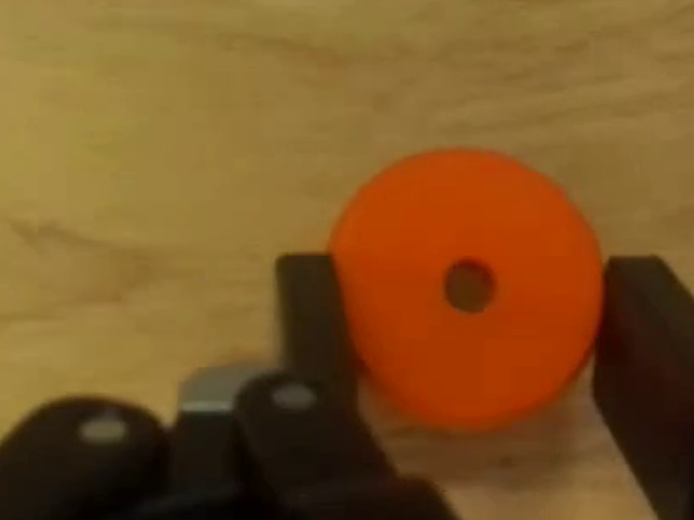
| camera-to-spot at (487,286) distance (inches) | 6.6 |
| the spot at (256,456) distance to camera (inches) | 4.6 |
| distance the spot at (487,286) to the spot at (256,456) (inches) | 2.3 |
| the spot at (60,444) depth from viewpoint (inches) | 4.5 |
